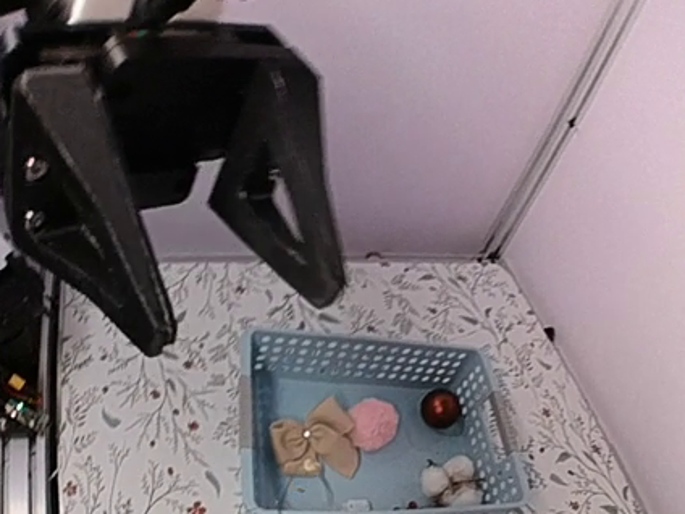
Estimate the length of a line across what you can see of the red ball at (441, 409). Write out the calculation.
Real size ≈ 4.8 cm
Edge pixels: (420, 409), (461, 409)
Size in pixels = 461 - 420 = 41 px
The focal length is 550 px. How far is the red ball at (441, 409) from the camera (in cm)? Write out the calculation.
Distance from the camera = focal length * real size / size in pixels = 550 * 4.8 / 41 = 64.4 cm
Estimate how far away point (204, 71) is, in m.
0.16
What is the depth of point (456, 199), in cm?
87.0
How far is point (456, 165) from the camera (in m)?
0.81
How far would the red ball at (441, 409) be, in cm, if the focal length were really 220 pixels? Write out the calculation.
Distance from the camera = focal length * real size / size in pixels = 220 * 4.8 / 41 = 25.8 cm
